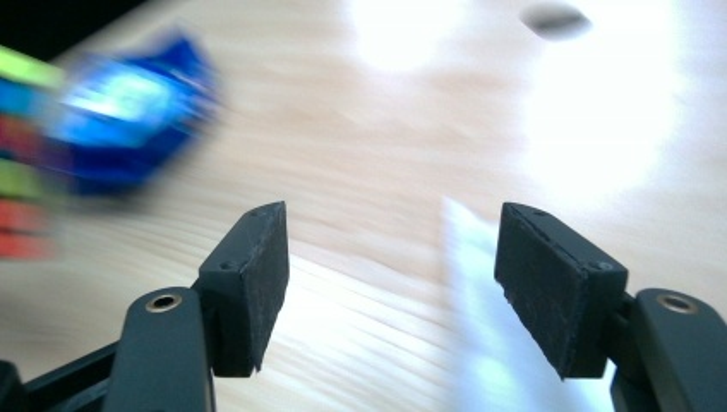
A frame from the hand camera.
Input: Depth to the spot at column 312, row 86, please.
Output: Depth: 32.4 centimeters.
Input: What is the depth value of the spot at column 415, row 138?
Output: 25.6 centimeters, roughly.
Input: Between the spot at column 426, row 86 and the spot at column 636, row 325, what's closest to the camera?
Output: The spot at column 636, row 325 is nearer.
